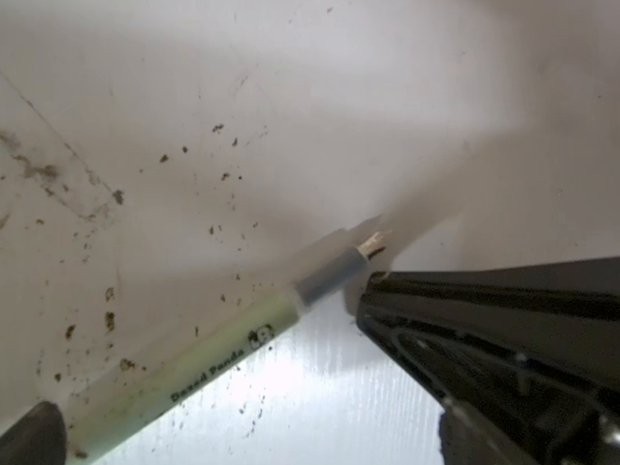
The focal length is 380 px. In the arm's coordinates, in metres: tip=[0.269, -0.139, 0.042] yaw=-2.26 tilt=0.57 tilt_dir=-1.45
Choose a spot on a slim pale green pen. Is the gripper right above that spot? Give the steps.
Slim pale green pen: at (154, 395)
Going straight down, the gripper lands at: (218, 371)
Offset right in the image ≈ -0.020 m
Offset up in the image ≈ -0.004 m
Image right, in the arm's axes = (cos(yaw), sin(yaw)) = (cos(-2.26), sin(-2.26)) = (-0.636, -0.772)
Image up, in the arm's axes = (-sin(yaw), cos(yaw)) = (0.772, -0.636)
Move = offset right · image right + offset up · image up = -0.020 · (-0.636, -0.772) + (-0.004) · (0.772, -0.636) = (0.010, 0.018) m
New position = tip + move = (0.269, -0.139) + (0.010, 0.018) = (0.279, -0.121) m
Length of the move = √(0.010² + 0.018²) = 0.021 m
Lined up (within 0.02 m)? 0.021 ≥ 0.02, so no
